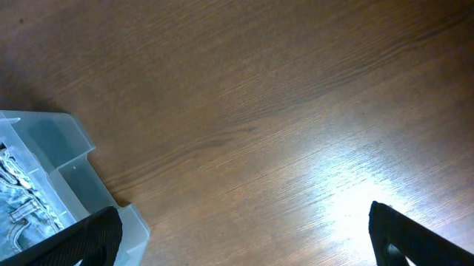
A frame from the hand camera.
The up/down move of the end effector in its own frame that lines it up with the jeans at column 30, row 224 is 14.5 centimeters down.
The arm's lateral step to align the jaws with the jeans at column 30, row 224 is 24.2 centimeters left.
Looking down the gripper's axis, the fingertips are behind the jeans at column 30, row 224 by 13.7 centimeters.
